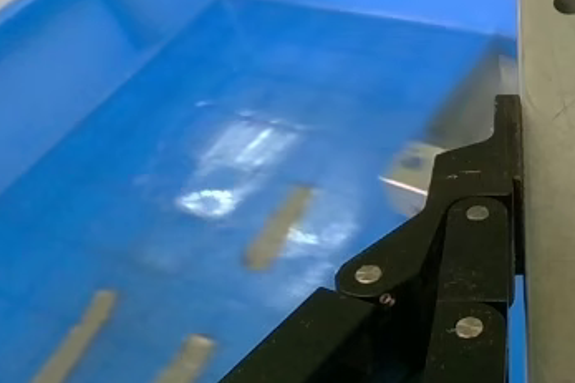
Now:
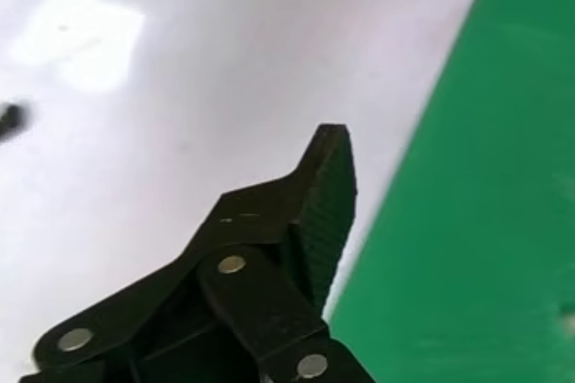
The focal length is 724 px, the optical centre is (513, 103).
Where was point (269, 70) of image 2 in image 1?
out of view
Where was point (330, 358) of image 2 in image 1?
on the gripper
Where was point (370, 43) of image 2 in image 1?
out of view
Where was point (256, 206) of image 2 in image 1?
on the gripper
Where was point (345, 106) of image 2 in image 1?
out of view
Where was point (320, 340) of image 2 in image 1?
on the gripper
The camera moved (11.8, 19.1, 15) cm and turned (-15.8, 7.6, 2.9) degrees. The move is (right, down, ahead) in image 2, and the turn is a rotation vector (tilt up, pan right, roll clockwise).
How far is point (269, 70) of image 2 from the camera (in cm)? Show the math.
Match in image 1: out of view, so can't triangulate
Estimated depth ≈ 37.7 cm
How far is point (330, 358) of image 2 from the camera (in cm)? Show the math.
Match in image 1: it moves with the camera, so can't triangulate
Estimated depth ≈ 8.9 cm
